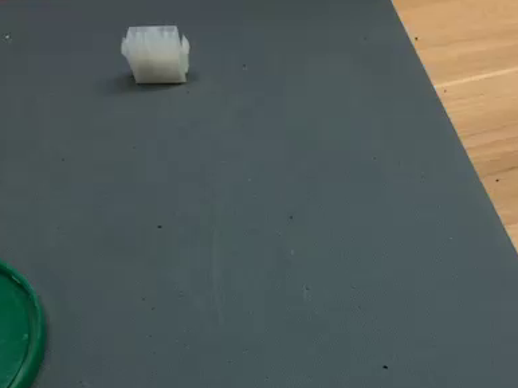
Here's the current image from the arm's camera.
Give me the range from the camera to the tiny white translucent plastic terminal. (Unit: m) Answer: around 0.373 metres
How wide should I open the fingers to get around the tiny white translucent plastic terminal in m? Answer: around 0.030 metres
